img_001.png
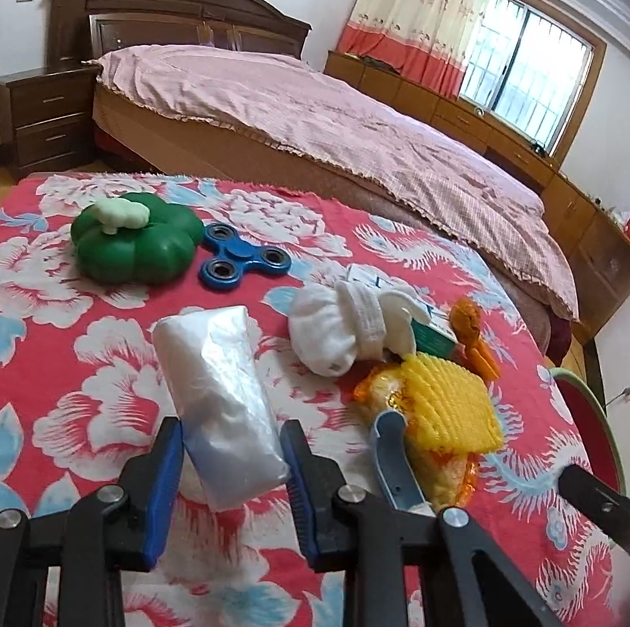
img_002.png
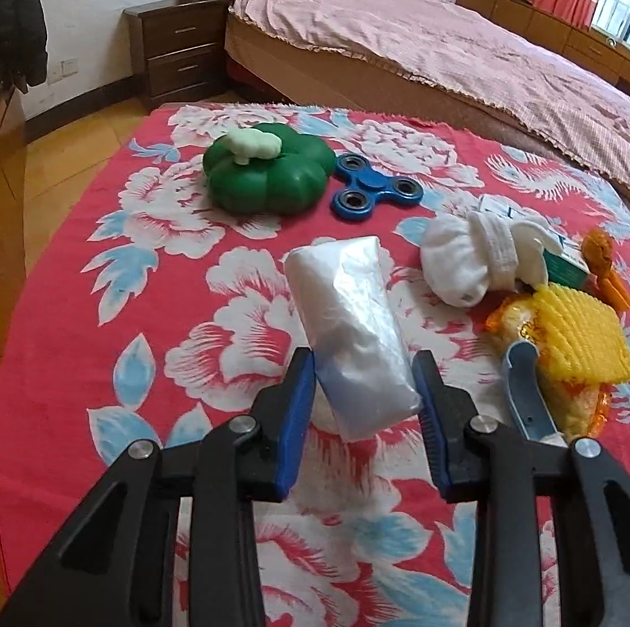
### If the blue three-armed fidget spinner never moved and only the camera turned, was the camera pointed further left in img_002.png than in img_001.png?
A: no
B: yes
B: yes

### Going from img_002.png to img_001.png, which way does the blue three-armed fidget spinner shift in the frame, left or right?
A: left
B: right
A: left

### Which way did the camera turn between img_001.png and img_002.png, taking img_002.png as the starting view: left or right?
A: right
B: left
A: right

